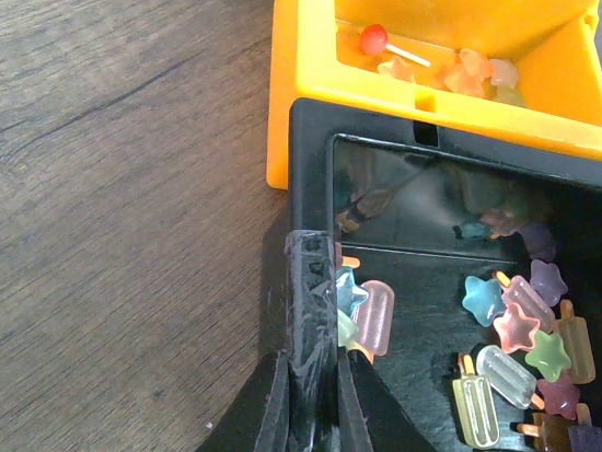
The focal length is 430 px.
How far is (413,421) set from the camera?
16.2 cm

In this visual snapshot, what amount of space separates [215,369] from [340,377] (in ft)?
0.280

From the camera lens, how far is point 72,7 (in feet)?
0.587

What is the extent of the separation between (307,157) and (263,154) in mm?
90

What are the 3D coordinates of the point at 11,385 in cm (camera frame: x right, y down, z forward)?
(-8.8, 4.9, 13.2)

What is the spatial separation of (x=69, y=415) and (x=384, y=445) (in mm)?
118

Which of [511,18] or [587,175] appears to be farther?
[511,18]

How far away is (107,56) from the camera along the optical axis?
0.176 meters

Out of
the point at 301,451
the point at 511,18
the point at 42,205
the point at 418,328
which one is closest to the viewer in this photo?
the point at 301,451

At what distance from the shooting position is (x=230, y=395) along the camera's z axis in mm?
150

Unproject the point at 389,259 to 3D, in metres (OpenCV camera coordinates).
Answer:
(0.036, 0.014, 0.177)

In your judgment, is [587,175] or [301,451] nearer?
[301,451]

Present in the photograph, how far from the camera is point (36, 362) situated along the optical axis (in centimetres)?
13.6

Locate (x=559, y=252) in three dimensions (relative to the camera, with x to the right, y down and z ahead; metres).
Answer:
(0.115, 0.012, 0.187)

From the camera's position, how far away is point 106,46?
0.178 metres

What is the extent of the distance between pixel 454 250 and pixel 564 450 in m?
0.091

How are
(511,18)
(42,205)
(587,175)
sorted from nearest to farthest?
(587,175)
(42,205)
(511,18)

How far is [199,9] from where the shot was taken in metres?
0.198

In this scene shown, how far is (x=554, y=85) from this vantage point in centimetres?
21.3

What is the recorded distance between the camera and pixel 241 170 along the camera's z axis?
0.178m

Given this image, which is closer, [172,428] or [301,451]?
[301,451]

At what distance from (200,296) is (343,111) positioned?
0.293 ft

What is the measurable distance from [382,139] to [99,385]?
117 millimetres
